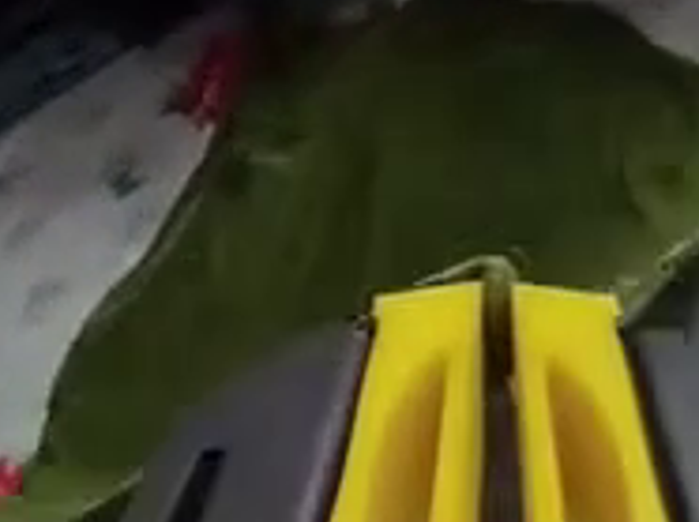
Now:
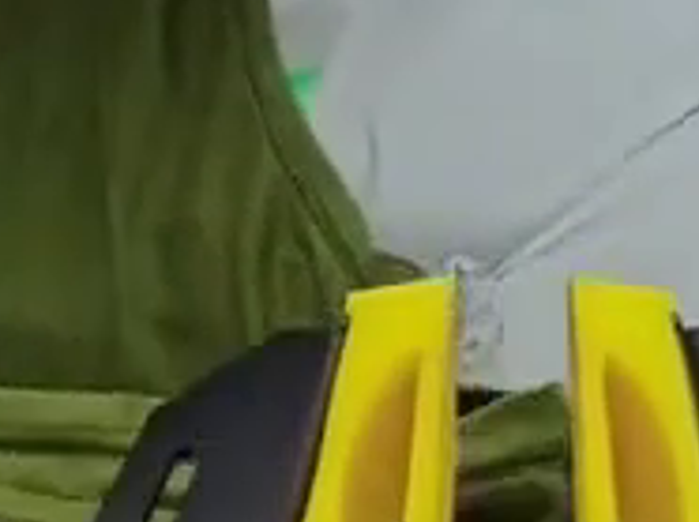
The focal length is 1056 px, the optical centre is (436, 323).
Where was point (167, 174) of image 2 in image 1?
[538, 224]
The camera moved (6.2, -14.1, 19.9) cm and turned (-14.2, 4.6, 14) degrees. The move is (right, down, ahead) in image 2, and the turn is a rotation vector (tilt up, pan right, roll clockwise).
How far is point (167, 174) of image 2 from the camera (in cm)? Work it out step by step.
Match in image 1: (538, 224)
Lens distortion: too large to triangulate
Depth ≈ 31.1 cm
